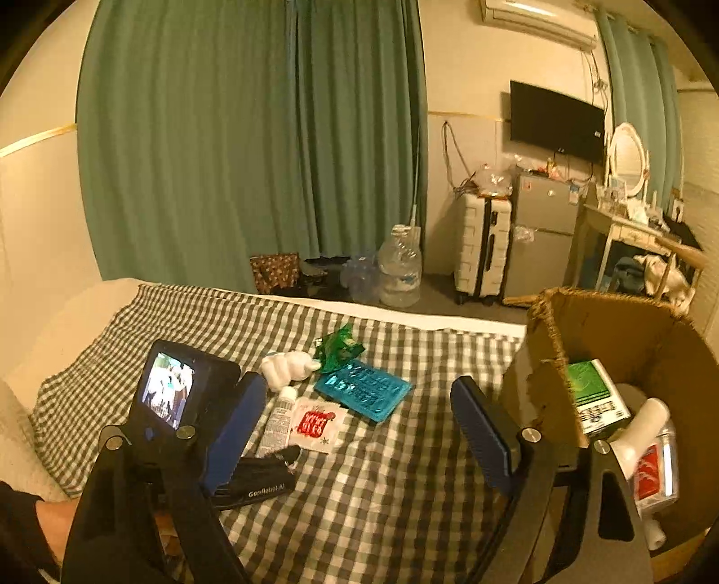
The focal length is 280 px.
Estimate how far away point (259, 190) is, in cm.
153.9
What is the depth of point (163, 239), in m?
0.899
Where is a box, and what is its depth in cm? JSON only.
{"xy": [538, 384], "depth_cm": 14.7}
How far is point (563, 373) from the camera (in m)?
0.123
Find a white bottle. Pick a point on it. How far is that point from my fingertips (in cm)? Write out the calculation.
Where the fingertips would meet: at (361, 378), depth ≈ 12.9 cm
White bottle: at (400, 256), depth ≈ 145.1 cm
Forward = object depth - fingertip depth = 145.1 - 12.9 = 132.2 cm
Right of the fingertips ≈ 22.0 cm
Down from the fingertips ≈ -27.3 cm
Straight-line distance = √(forward² + right² + down²) = √(132.2² + 22.0² + (-27.3)²) = 136.8 cm
